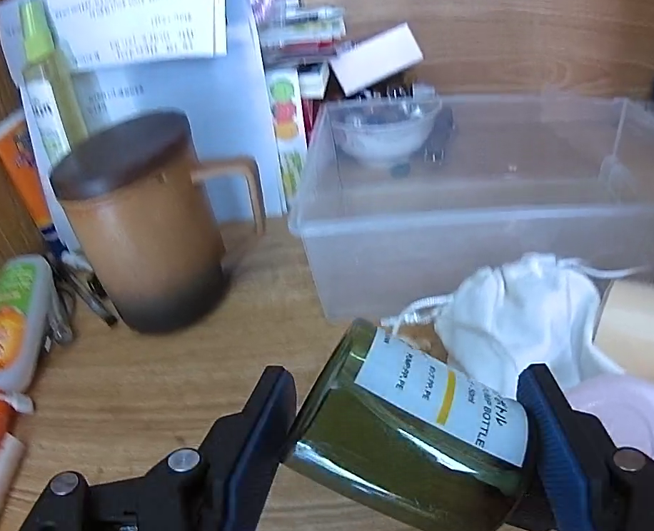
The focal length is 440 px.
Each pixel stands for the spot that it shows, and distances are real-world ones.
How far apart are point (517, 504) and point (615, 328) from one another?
0.398ft

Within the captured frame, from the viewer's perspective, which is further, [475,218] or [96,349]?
[96,349]

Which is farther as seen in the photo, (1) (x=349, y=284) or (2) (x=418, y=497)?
(1) (x=349, y=284)

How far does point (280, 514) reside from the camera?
0.175 meters

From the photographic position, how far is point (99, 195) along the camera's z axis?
0.197 meters

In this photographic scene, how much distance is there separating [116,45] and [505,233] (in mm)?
263

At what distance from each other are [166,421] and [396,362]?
0.589 ft

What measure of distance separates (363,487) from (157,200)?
7.16 inches

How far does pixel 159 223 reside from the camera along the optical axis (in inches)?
8.75

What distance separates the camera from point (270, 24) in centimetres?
29.4

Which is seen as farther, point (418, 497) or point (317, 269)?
point (317, 269)

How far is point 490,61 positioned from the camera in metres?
0.391

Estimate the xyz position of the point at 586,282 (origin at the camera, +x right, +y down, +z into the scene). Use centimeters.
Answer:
(12.3, 0.9, 18.4)

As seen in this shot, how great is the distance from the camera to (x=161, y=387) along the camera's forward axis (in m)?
0.238

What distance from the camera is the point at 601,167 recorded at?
32.6cm

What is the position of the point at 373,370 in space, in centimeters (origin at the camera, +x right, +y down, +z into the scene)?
(0.9, 2.1, 8.6)

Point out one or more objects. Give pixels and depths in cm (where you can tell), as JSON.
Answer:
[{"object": "white drawstring bag", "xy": [516, 315], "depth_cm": 17.4}, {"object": "small clear bowl", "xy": [388, 126]}, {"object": "dark green glass pump bottle", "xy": [430, 408]}, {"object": "brown lidded mug", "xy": [145, 230], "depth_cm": 21.9}, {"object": "clear plastic box", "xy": [516, 244]}, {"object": "pink round case", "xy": [630, 422], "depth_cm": 12.3}]

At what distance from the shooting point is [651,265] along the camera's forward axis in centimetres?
20.7
